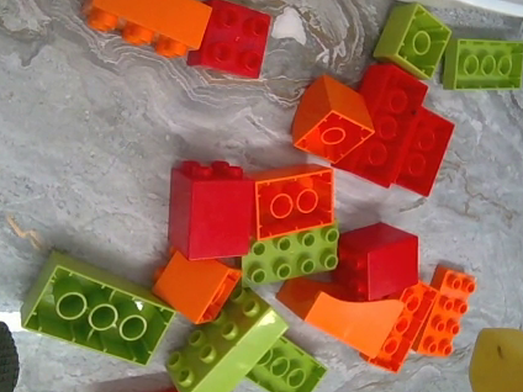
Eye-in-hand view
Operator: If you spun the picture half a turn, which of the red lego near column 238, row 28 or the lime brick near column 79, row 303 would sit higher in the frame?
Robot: the lime brick
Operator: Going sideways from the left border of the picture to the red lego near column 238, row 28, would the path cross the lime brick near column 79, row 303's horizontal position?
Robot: yes
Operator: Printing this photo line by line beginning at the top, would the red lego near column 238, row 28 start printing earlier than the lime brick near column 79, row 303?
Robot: yes
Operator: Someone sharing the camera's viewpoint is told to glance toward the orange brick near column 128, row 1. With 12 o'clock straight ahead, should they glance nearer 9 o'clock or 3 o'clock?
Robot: 9 o'clock
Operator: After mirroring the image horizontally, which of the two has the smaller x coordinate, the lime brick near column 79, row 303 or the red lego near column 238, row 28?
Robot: the red lego
